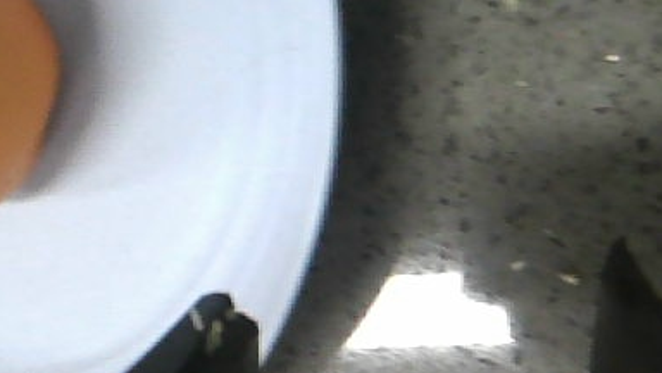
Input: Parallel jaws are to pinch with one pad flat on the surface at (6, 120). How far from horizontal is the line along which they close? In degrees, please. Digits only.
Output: 0
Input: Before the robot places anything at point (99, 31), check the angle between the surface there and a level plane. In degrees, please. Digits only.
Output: 3
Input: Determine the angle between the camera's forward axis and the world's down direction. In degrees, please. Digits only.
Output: 23
